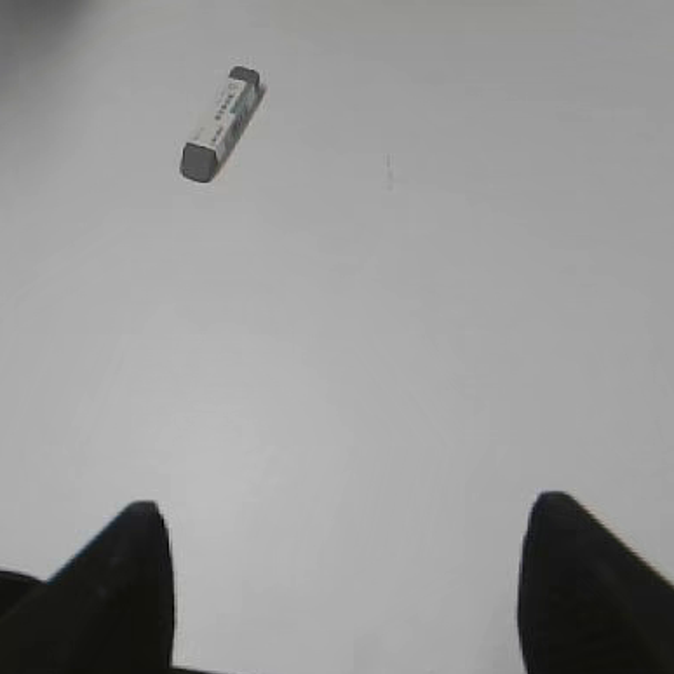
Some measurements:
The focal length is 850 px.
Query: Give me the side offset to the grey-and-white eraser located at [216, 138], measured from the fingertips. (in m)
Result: 0.056 to the left
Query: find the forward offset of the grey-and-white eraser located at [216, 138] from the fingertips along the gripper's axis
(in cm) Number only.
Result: 31.9
